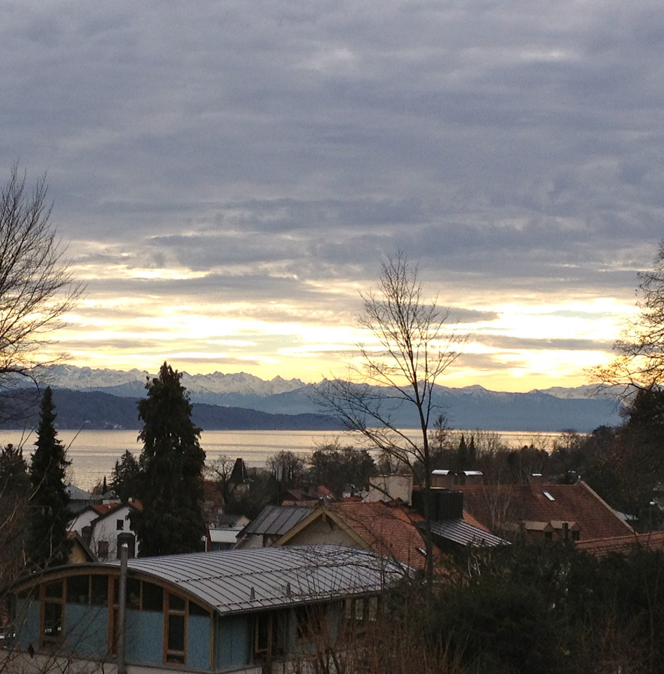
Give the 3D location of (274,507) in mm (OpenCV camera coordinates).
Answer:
(-2616, 7735, 46375)

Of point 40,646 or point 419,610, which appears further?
point 40,646

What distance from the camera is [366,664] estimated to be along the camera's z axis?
39.6 ft

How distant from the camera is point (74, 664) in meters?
27.1

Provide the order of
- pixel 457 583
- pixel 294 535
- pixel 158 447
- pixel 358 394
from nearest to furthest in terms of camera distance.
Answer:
1. pixel 457 583
2. pixel 358 394
3. pixel 294 535
4. pixel 158 447

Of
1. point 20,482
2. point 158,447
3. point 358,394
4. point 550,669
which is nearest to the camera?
point 550,669

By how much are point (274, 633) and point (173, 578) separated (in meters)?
3.22

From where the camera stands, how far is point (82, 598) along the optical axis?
28578mm

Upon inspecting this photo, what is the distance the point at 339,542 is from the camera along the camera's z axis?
34.9 m

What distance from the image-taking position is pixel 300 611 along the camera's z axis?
90.1 ft

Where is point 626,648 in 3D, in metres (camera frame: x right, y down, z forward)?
(5.10, 5.40, 17.73)

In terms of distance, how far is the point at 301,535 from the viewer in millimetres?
35969

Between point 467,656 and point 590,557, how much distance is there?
7.39 m

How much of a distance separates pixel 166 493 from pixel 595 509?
22649mm

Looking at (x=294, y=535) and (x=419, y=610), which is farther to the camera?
(x=294, y=535)

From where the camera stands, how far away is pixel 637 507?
38.1m

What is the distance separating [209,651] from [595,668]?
12.6 meters

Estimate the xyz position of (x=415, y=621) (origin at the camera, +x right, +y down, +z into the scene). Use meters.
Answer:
(1.24, 4.21, 15.14)

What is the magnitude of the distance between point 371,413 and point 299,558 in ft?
33.3

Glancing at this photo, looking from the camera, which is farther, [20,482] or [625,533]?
[625,533]

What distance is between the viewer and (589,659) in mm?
16562

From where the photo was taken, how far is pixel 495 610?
1511cm

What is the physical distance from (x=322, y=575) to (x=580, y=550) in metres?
8.04
